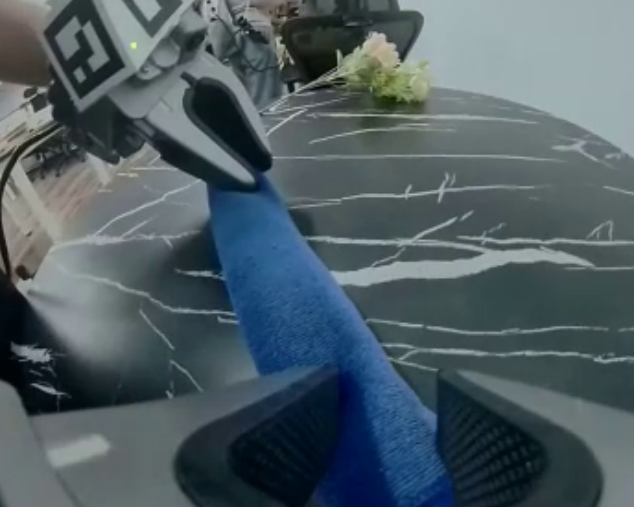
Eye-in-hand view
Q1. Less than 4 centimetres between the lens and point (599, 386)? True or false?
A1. false

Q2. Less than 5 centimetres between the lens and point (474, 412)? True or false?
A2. false

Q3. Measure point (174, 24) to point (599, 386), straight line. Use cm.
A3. 34.8

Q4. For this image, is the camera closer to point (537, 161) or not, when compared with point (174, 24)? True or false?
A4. false

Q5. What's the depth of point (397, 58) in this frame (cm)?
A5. 40.1

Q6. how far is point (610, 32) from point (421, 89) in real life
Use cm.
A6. 54.7

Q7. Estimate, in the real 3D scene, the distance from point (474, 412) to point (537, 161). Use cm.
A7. 31.3

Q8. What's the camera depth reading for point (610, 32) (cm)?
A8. 29.2

